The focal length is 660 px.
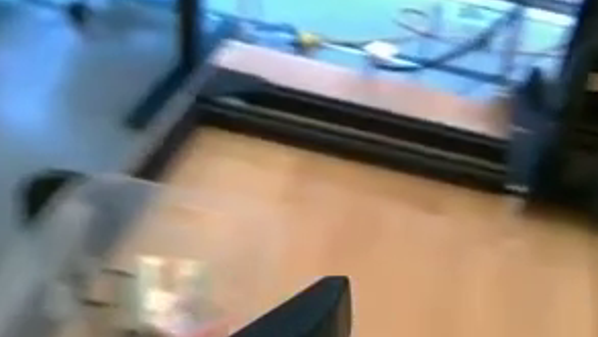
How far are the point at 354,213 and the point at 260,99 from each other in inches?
6.89

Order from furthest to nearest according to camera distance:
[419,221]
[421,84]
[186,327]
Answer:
1. [421,84]
2. [419,221]
3. [186,327]

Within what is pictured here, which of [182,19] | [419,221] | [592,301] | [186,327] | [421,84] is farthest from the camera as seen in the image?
[182,19]

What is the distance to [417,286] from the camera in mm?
525

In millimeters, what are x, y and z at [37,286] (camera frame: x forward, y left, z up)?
(461, 164, -77)

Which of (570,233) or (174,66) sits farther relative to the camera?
(174,66)

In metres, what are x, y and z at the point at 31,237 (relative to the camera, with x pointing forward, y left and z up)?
(0.498, 0.180, -0.049)

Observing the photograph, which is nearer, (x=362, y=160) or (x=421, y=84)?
(x=362, y=160)

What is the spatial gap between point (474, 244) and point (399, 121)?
0.172 metres

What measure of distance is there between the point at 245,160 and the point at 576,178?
1.041 feet

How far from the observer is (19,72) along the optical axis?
231.5 centimetres

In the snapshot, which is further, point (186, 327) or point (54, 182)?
point (54, 182)

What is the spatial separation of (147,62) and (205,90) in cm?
185.0

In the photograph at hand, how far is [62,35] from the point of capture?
2530mm

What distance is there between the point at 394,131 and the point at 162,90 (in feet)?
5.691

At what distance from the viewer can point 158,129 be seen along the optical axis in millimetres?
625

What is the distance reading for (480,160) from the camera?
25.61 inches

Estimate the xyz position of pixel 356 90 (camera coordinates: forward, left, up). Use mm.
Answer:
(728, -64, 85)

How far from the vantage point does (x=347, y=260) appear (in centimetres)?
54.4

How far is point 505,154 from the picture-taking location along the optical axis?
66.0 centimetres

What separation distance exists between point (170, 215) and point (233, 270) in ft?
0.250

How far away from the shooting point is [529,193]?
2.043 feet

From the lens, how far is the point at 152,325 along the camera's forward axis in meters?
0.434
